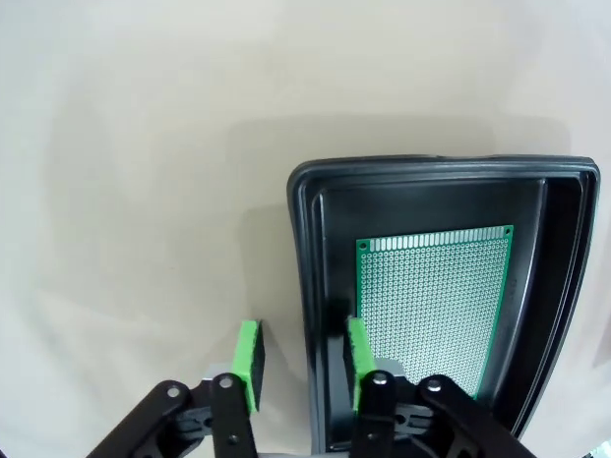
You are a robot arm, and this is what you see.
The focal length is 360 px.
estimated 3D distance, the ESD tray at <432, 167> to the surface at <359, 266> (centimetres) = 5.9
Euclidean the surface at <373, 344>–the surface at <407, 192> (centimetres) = 7.8
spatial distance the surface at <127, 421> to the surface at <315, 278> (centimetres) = 7.5
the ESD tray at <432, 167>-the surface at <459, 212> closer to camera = ESD tray at <432, 167>
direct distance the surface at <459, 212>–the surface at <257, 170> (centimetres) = 9.2
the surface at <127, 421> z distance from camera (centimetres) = 8.1
